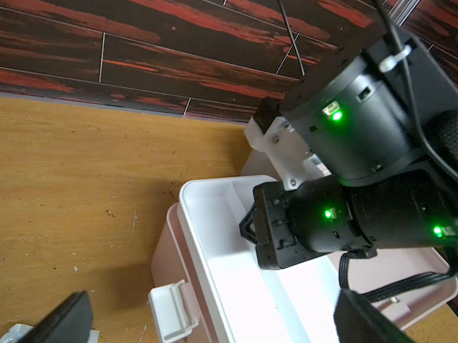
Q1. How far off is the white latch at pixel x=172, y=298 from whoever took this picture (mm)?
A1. 256 mm, roughly.

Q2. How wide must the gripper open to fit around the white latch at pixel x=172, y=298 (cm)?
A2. Best guess: 4.3 cm.

